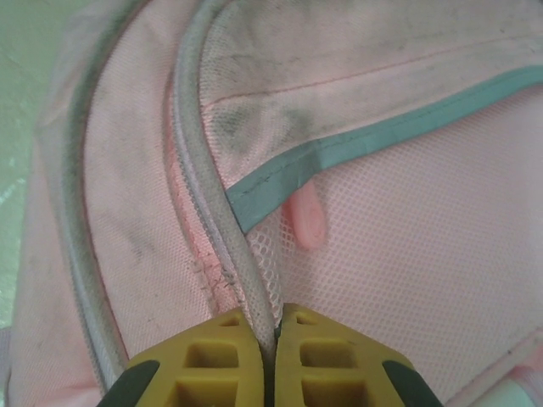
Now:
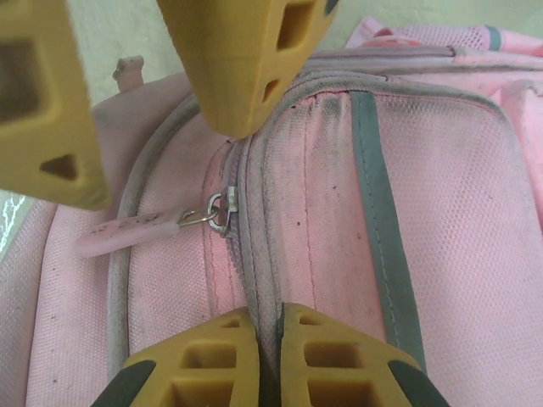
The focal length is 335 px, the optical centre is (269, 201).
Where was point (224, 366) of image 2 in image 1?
on the gripper
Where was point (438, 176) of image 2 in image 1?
[351, 230]
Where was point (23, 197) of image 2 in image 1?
[8, 192]
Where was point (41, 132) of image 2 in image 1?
out of view
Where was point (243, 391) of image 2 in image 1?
on the gripper
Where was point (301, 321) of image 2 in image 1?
on the gripper
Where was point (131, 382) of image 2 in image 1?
on the gripper
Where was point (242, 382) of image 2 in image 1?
on the gripper
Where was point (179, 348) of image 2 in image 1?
on the gripper
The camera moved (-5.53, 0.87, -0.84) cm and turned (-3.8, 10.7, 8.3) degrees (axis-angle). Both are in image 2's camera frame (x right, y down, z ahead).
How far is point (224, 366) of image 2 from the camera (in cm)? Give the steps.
In image 1: it moves with the camera, so can't triangulate
Estimated depth ≈ 7.3 cm
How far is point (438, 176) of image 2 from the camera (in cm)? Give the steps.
In image 1: (351, 230)
Lens distortion: small
Corrected for the turn = (351, 230) rotated by (3.8, -10.7, -8.3) degrees = (289, 200)
Shift in x = 289 − 438 = -149 px
Pixels from centre = 289 − 269 = 20 px
Depth = (focal length × move right − pixels from centre × move ahead) ÷ shift = (335 × (-5.53) − 20 × (-0.84)) ÷ (-149) = (-1852.55 − (-16.8)) ÷ (-149) = -1835.75 ÷ (-149) = 12.3 cm
